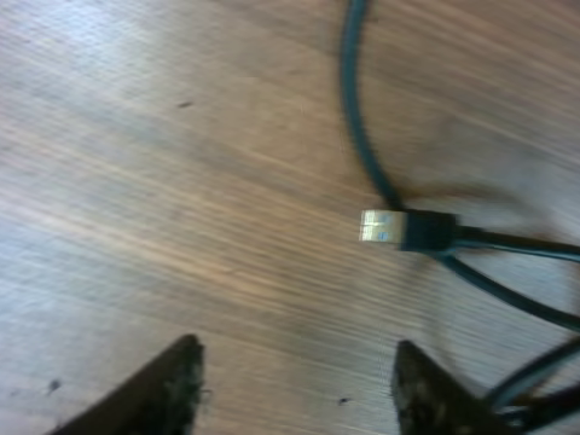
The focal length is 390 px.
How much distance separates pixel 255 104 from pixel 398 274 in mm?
90

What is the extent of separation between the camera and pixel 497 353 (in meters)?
0.181

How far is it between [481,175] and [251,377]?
5.18 inches

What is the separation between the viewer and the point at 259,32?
0.439 feet

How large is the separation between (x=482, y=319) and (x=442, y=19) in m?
0.127

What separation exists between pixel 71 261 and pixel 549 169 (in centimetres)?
19.4

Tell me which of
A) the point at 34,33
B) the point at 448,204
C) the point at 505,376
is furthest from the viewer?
the point at 505,376

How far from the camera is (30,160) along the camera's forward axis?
14.3 centimetres

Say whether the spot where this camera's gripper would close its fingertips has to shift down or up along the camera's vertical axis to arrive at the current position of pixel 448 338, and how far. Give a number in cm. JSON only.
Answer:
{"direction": "down", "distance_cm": 2.2}

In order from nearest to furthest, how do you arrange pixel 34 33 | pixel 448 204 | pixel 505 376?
1. pixel 34 33
2. pixel 448 204
3. pixel 505 376

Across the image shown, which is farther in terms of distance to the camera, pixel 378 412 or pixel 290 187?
pixel 378 412

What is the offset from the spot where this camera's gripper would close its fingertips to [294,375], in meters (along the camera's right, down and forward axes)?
(0.000, 0.038, 0.084)

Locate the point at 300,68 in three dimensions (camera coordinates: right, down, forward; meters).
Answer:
(0.004, -0.053, 0.138)

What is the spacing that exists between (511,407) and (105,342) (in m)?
0.196

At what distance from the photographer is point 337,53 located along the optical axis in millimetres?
137

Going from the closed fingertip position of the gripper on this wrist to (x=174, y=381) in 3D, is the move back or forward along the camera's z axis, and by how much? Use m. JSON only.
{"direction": "back", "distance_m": 0.020}

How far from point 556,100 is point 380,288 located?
10.0 centimetres

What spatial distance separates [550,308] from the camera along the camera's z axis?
0.172m

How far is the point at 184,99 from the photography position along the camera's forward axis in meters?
0.139

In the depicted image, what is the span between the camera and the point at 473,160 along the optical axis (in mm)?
151

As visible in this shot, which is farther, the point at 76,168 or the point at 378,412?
the point at 378,412

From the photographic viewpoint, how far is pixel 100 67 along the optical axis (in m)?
0.135

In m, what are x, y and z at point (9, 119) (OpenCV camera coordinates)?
(-0.098, -0.034, 0.139)

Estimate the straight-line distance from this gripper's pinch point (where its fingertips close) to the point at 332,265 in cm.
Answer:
7.1

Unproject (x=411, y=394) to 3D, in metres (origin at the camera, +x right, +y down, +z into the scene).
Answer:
(0.025, 0.036, 0.079)

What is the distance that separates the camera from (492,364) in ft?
0.599
